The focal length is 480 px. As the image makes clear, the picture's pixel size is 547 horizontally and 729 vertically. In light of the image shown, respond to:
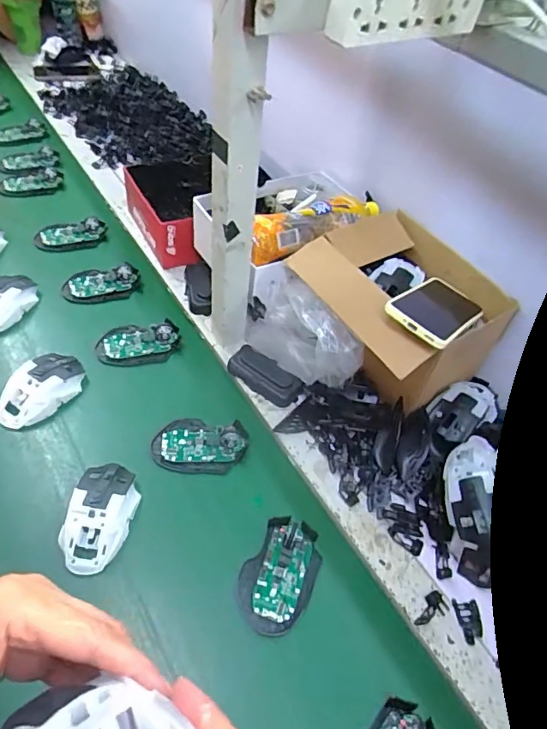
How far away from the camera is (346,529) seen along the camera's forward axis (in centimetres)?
55.4

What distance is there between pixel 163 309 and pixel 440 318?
0.407m

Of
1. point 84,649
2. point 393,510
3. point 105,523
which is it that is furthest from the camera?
point 393,510

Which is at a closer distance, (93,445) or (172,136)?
(93,445)

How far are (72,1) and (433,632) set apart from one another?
161.4cm

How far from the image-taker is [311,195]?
0.724 m

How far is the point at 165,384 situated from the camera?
0.662 m

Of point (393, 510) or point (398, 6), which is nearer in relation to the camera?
point (398, 6)

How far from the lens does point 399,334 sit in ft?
1.781

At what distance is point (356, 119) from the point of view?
67.7 centimetres

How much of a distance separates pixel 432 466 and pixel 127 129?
0.925 meters

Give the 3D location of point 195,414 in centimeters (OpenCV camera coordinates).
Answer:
(-10.1, 6.5, 63.2)

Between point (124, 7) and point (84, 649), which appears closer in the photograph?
point (84, 649)

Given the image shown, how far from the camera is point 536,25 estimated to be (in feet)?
1.583

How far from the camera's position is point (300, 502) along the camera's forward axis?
559mm

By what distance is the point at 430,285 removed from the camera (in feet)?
2.093

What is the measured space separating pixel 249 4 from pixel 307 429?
1.472ft

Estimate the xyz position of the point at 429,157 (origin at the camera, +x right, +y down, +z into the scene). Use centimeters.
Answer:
(20.1, -26.8, 62.7)

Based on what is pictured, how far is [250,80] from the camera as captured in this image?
0.440m

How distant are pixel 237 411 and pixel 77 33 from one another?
4.199 feet

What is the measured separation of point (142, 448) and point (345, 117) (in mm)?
536

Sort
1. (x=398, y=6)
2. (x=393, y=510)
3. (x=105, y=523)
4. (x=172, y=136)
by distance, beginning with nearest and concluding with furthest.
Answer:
(x=398, y=6)
(x=105, y=523)
(x=393, y=510)
(x=172, y=136)

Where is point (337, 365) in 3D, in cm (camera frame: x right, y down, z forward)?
(7.7, 0.2, 58.7)
